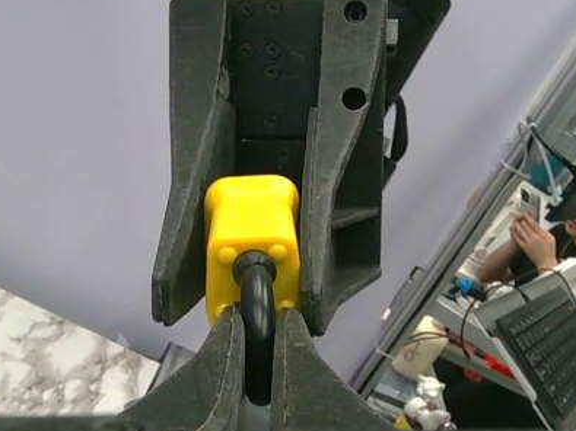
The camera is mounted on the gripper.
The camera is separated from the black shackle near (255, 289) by 13.2 cm.
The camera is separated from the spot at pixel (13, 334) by 78.1 cm.
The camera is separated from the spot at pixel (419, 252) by 82.7 cm.
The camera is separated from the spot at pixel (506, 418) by 155.1 cm.
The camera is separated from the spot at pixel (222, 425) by 7.4 cm.
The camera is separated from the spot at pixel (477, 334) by 82.1 cm.
